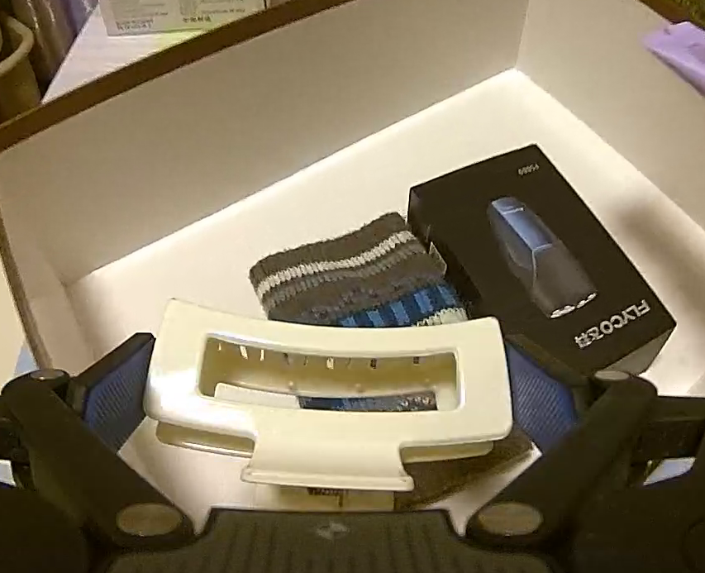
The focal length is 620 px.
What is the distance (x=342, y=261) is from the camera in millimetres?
308

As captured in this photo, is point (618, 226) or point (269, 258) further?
point (618, 226)

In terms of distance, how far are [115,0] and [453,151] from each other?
284mm

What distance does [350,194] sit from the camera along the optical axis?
357mm

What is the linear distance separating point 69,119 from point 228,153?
0.313 ft

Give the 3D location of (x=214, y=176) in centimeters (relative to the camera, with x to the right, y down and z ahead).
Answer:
(-7.5, -5.9, 32.4)

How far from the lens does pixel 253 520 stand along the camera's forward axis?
65 millimetres

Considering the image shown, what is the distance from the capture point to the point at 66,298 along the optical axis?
0.31 meters

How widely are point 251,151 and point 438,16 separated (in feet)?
0.44

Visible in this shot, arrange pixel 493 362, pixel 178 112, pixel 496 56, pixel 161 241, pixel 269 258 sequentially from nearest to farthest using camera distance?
1. pixel 493 362
2. pixel 178 112
3. pixel 269 258
4. pixel 161 241
5. pixel 496 56

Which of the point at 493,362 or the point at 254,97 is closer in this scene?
the point at 493,362

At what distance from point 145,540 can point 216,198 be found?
0.960 feet

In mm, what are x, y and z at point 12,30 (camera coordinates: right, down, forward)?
(-841, -605, 1254)

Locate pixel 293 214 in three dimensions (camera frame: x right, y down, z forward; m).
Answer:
(-0.034, -0.041, 0.350)

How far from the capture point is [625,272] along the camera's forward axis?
10.88 inches

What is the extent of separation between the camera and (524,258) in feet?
0.92

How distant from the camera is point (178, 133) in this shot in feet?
0.94

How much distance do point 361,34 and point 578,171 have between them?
165 millimetres

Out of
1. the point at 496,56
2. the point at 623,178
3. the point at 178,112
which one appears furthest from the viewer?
the point at 496,56

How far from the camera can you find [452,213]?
29.5 centimetres

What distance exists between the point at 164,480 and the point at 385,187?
0.21m

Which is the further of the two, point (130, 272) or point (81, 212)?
point (130, 272)

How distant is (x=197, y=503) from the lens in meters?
0.26
